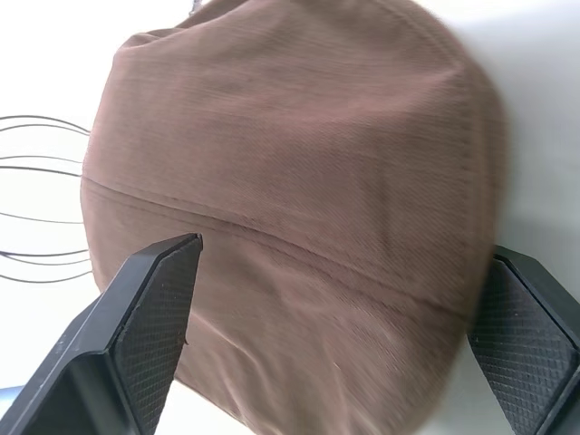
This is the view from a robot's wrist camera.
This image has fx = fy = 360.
* **the spot at <488, 108> camera range:** 3.0 inches
* **the spot at <180, 183> depth:** 4.7 inches
* **which nearer the spot at <401, 392> or the spot at <293, 360>:** the spot at <401, 392>
* **line length the spot at <293, 360> to the spot at <378, 28>:** 3.9 inches
* **viewer distance to the spot at <378, 28>:** 3.6 inches
* **distance from the spot at <401, 392> to the spot at <488, 108>:** 2.7 inches
